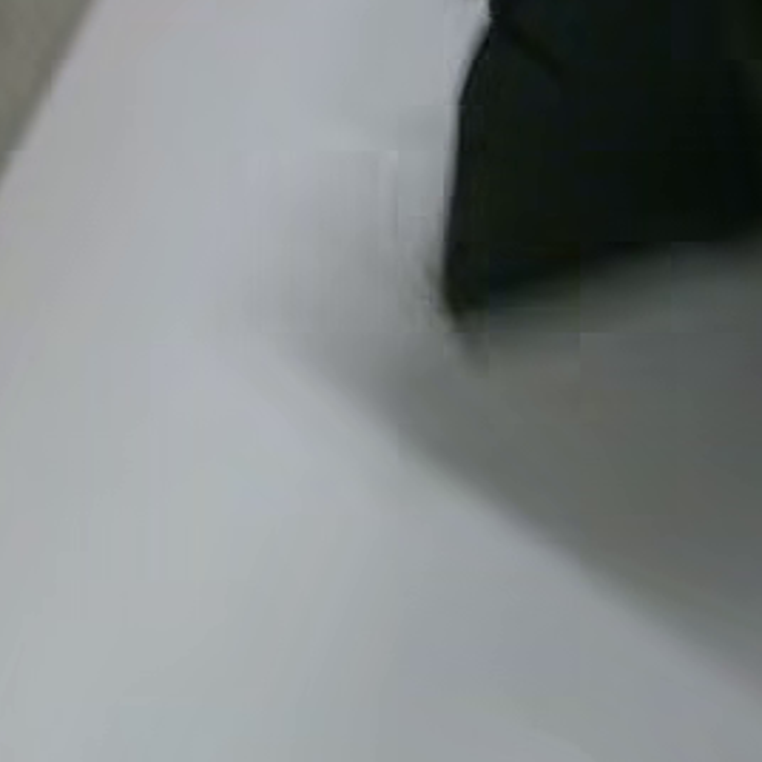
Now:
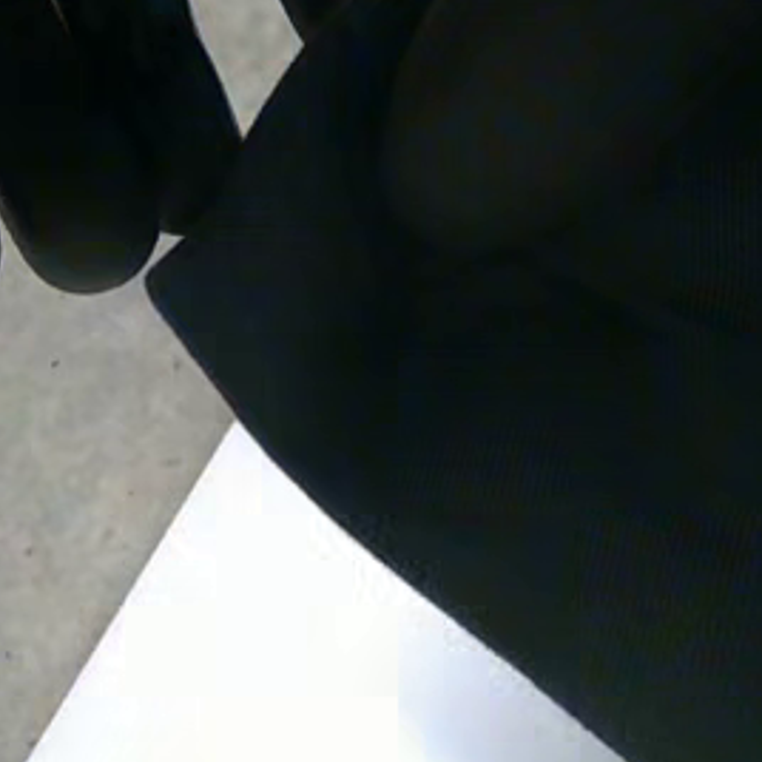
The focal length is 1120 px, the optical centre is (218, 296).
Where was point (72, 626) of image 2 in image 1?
[26, 74]
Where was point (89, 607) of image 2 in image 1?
[38, 57]
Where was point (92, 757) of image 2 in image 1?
[59, 159]
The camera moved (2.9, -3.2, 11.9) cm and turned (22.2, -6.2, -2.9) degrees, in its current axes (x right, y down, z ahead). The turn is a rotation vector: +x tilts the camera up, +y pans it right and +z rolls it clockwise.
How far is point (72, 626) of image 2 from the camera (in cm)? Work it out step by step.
In image 1: (26, 74)
Lens distortion: small
Without the rotation = (26, 74) rotated by (-22.2, 6.2, 2.9) degrees = (151, 507)
Parallax in y = 507 − 626 = -119 px
Pixels from centre = 507 − 296 = 211 px
Depth = (focal length × move down − pixels from centre × move ahead) / parallax = (1120 × (-3.2) − 211 × 11.9) / (-119) = (-3584 − 2510.9) / (-119) = -6094.9 / (-119) = 51.2 cm
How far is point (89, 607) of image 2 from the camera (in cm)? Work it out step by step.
In image 1: (38, 57)
Lens distortion: small
Without the rotation = (38, 57) rotated by (-22.2, 6.2, 2.9) degrees = (164, 491)
Parallax in y = 491 − 607 = -116 px
Pixels from centre = 491 − 296 = 195 px
Depth = (focal length × move down − pixels from centre × move ahead) / parallax = (1120 × (-3.2) − 195 × 11.9) / (-116) = (-3584 − 2320.5) / (-116) = -5904.5 / (-116) = 50.9 cm
